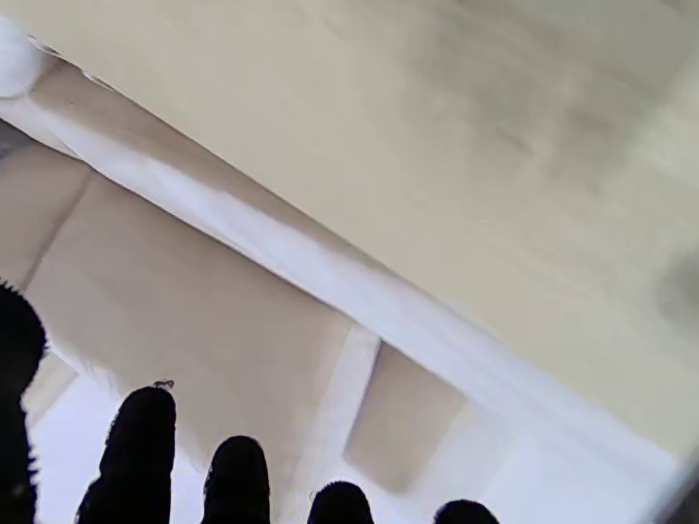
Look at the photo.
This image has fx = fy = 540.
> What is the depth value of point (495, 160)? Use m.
0.310
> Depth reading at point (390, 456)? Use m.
0.490
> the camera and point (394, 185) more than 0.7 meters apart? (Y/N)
N
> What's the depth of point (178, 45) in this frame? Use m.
0.448
